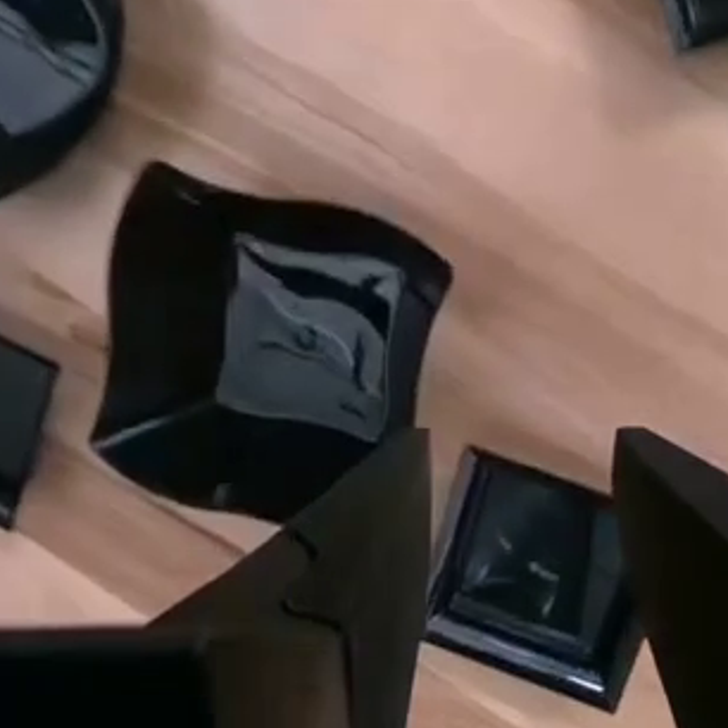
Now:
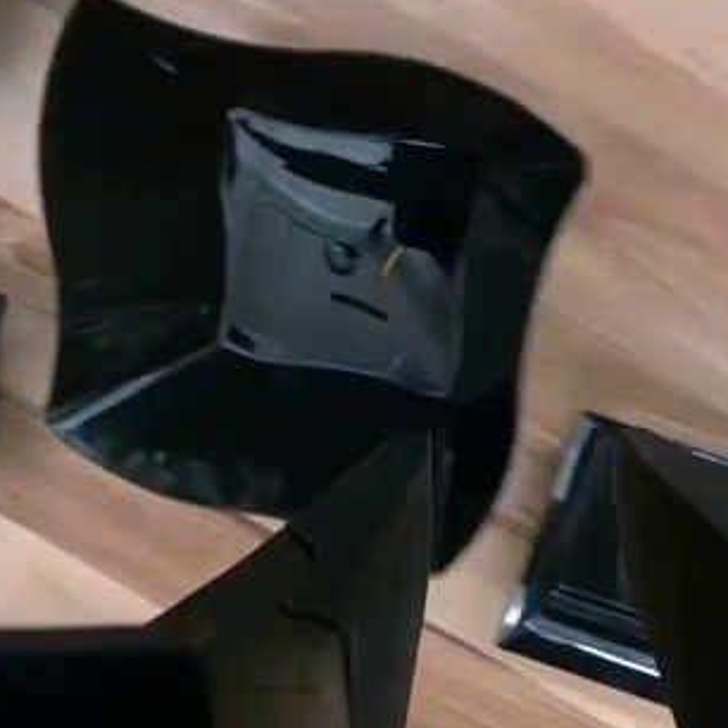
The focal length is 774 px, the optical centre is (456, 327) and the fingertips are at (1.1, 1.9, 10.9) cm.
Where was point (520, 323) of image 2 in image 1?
[423, 383]
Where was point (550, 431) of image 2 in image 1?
[447, 463]
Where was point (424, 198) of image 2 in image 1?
[360, 298]
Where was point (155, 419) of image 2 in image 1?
[161, 455]
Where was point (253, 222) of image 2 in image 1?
[246, 312]
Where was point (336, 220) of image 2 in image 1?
[303, 312]
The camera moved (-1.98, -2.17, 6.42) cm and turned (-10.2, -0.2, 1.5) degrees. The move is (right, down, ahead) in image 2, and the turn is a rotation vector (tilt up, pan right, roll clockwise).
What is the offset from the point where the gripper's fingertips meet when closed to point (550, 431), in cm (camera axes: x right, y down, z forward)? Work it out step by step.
Match in image 1: (447, 463)
Lens distortion: small
Without the rotation = (447, 463) rotated by (10.2, 0.2, -1.5) degrees = (452, 324)
Disparity in y = 324 − 431 = -107 px
Pixels from centre = 324 − 327 = -3 px
Depth = (focal length × move down − pixels from centre × move ahead) / disparity = (774 × (-2.17) − (-3) × 6.42) / (-107) = (-1679.58 − (-19.26)) / (-107) = -1660.32 / (-107) = 15.5 cm
Right of the camera = (x − centre x) × depth / focal length = (550 − 456) × 15.5 / 774 = 1.9 cm
Down from the camera = (y − centre y) × depth / focal length = (431 − 327) × 15.5 / 774 = 2.1 cm
Offset = (right, down, depth) − fingertips = (1.9, 2.1, 15.5) − (1.1, 1.9, 10.9) = (0.8, 0.2, 4.6) cm
Between the fingers? no
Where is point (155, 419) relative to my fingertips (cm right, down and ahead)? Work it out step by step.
Match in image 1: (161, 455)
Lens distortion: small
Without the rotation = (161, 455) rotated by (10.2, 0.2, -1.5) degrees = (170, 323)
Disparity in y = 323 − 419 = -96 px
Pixels from centre = 323 − 327 = -4 px
Depth = (focal length × move down − pixels from centre × move ahead) / disparity = (774 × (-2.17) − (-4) × 6.42) / (-96) = (-1679.58 − (-25.68)) / (-96) = -1653.9 / (-96) = 17.2 cm
Right of the camera = (x − centre x) × depth / focal length = (155 − 456) × 17.2 / 774 = -6.7 cm
Down from the camera = (y − centre y) × depth / focal length = (419 − 327) × 17.2 / 774 = 2.0 cm
Offset = (right, down, depth) − fingertips = (-6.7, 2.0, 17.2) − (1.1, 1.9, 10.9) = (-7.8, 0.1, 6.3) cm
Between the fingers? no
